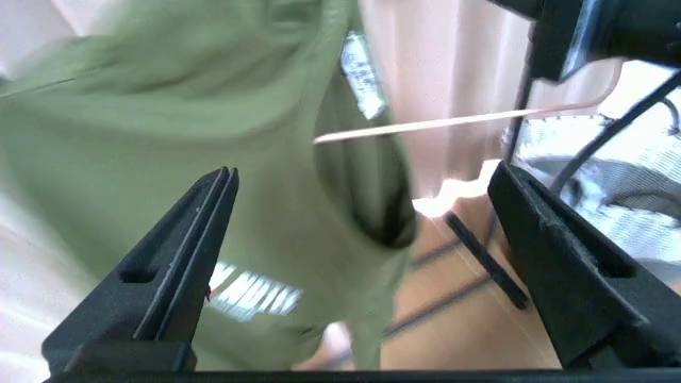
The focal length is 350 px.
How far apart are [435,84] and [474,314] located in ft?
2.339

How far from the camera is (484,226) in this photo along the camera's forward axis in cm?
123.8

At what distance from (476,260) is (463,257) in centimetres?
4.2

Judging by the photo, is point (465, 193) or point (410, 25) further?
point (465, 193)

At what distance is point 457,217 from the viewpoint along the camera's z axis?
1294 mm

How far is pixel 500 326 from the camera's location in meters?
1.041

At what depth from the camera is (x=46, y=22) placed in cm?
51.9

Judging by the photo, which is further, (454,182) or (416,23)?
(454,182)

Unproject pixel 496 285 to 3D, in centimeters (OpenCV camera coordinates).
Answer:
(52.0, 31.6, 112.5)

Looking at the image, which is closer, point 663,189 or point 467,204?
point 663,189

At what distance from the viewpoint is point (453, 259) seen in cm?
121.0

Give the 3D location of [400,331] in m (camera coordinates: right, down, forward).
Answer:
(0.197, 0.448, 1.082)

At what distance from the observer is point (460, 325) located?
1064mm

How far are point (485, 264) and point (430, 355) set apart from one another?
14.21 inches

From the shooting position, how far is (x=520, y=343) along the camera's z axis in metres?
1.002

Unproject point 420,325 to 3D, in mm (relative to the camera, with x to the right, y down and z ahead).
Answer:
(261, 429, 1084)

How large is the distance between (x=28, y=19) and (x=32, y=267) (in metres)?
0.601

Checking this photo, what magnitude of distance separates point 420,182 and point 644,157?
597mm

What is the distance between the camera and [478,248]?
118.9 centimetres

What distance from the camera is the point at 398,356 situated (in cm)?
103.7

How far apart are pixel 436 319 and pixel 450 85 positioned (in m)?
0.713
